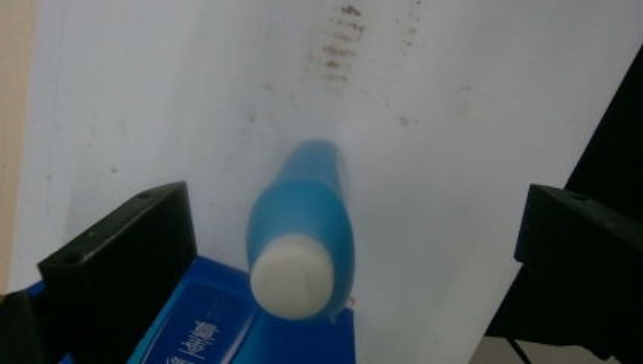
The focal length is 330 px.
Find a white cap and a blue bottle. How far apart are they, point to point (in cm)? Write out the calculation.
White cap: pixel (291, 276), depth ≈ 12.3 cm
Blue bottle: pixel (301, 252), depth ≈ 12.4 cm
Gap across the image ≈ 1.0 cm
Depth gap = 12.4 − 12.3 = 0.1 cm
Total distance = √(gap across the image² + depth gap²) = √(1.0² + 0.1²) = 1.0 cm
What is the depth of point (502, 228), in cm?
31.2
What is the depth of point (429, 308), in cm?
33.6
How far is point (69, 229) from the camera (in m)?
0.339
